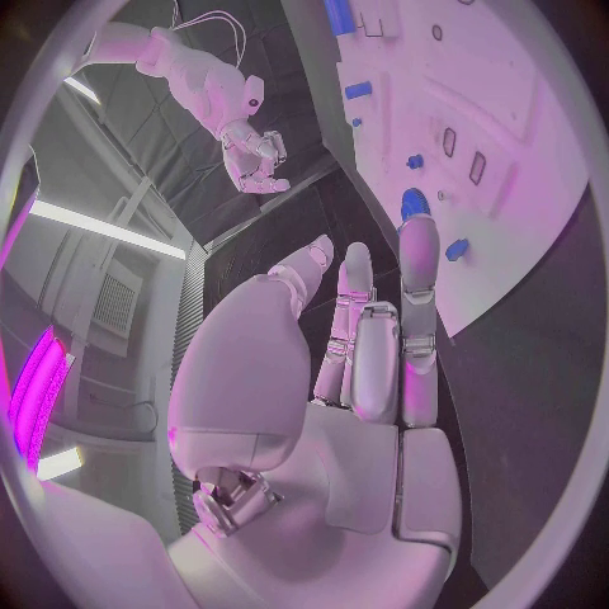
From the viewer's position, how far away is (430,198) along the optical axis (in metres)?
0.168

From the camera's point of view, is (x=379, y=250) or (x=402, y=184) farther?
(x=379, y=250)

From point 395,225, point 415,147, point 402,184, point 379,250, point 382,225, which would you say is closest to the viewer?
point 415,147

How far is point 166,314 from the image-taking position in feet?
4.739

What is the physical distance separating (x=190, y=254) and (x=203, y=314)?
0.759 metres

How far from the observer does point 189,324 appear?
1.215 m

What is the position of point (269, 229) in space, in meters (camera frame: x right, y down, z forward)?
(-0.265, -0.427, 1.138)

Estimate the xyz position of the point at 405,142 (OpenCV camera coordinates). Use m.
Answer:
(0.130, -0.173, 0.169)

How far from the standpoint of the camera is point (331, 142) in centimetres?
51.6

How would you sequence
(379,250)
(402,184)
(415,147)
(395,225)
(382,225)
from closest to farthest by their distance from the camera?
(415,147)
(402,184)
(395,225)
(382,225)
(379,250)

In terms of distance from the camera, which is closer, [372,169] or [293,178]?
[372,169]

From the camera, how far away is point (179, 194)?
0.912 metres

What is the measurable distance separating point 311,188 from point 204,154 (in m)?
0.737

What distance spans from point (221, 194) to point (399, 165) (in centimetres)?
118.9

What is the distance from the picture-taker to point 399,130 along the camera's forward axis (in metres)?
0.168

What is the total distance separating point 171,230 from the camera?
2.038m

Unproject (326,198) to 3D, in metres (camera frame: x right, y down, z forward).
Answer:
(0.123, -0.556, 1.033)

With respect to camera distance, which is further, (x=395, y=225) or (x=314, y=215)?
(x=314, y=215)

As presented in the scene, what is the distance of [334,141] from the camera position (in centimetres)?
47.8

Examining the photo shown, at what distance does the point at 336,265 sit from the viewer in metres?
0.854

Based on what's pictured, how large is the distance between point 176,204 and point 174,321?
2.845 ft

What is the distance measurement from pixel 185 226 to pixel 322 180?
1.083 meters

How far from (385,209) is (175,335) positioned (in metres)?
1.686
